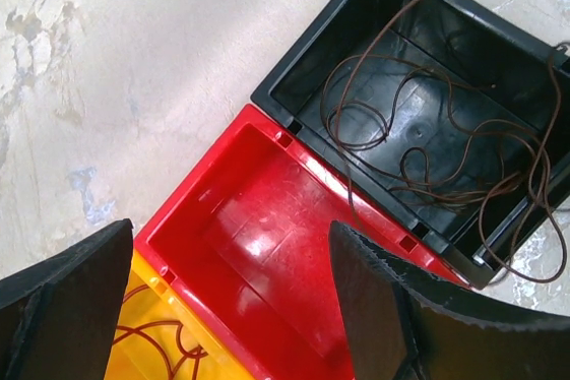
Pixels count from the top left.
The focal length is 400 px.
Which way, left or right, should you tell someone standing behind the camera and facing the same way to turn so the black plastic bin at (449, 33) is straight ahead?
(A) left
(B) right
(B)

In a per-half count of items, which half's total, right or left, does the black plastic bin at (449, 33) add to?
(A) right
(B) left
(A)

